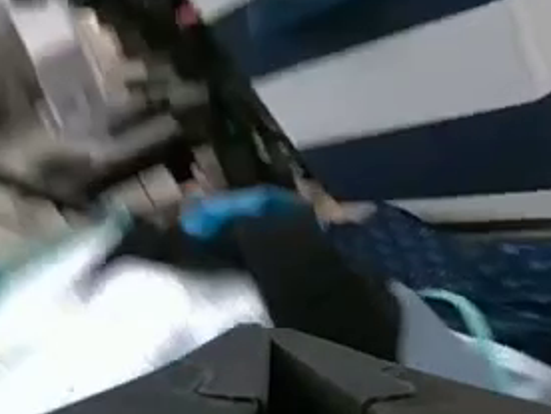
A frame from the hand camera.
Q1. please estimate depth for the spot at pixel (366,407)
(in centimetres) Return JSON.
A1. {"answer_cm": 6.9}

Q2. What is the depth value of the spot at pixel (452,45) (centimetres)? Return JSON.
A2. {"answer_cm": 39.9}

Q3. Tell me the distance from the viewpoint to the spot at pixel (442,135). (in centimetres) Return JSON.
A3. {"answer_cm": 45.4}

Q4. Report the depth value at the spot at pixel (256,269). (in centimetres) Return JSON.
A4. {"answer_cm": 27.0}

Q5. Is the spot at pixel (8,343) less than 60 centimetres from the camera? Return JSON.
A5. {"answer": true}

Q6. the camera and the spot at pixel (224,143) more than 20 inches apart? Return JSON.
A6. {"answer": true}

